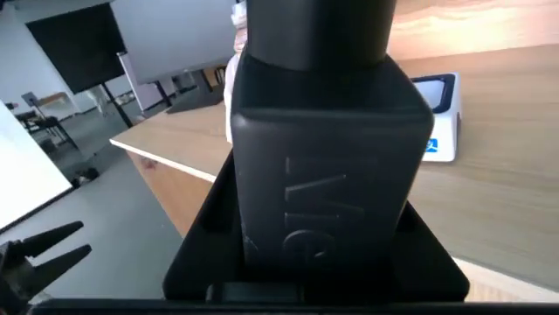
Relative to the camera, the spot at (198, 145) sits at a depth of 0.67 m.
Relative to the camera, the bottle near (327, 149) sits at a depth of 0.05 m.
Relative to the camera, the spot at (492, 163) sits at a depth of 0.31 m.
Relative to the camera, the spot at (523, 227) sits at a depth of 0.24 m.
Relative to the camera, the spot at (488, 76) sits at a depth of 0.47 m.
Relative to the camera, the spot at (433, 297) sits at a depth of 0.06 m.
